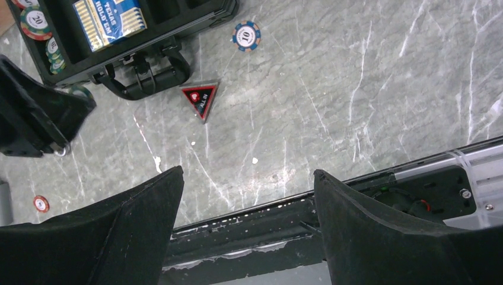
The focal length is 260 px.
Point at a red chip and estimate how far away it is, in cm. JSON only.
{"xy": [41, 202], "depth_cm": 54.8}
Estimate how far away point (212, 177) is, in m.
0.431
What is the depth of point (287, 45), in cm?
35.2
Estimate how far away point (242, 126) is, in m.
0.396
